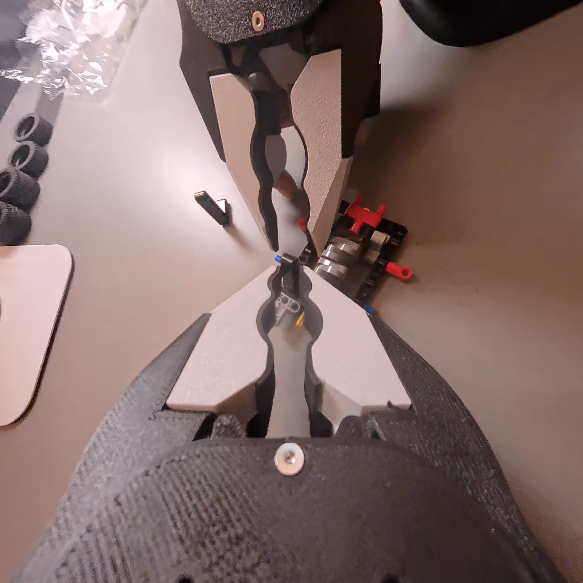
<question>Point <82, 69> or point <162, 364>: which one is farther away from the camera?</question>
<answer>point <82, 69></answer>
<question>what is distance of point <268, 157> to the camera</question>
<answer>6.4 inches</answer>
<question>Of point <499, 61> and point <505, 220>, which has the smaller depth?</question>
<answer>point <505, 220></answer>
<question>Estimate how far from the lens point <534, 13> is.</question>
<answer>7.2 inches</answer>
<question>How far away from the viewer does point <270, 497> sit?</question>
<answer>1.8 inches</answer>
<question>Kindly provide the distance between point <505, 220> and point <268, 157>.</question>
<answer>6.3 inches</answer>
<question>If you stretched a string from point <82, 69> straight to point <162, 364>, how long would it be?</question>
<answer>17.6 inches</answer>
